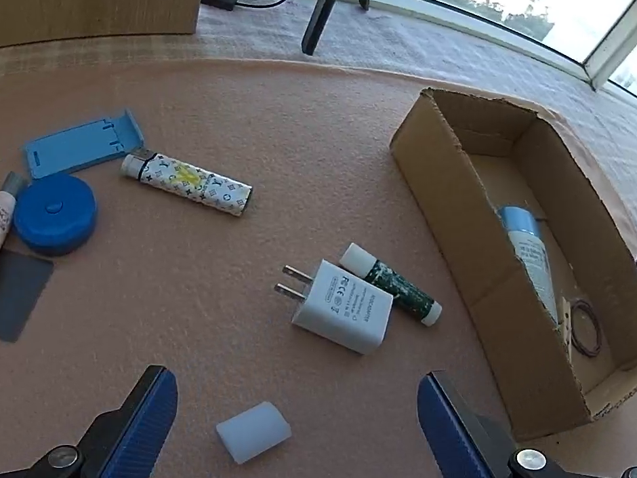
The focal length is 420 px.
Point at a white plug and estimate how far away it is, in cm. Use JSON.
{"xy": [342, 308], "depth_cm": 21.7}
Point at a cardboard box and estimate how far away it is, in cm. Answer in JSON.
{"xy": [459, 188], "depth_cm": 26.4}
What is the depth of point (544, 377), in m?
0.209
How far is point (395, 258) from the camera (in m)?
0.276
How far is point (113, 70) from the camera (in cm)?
28.9
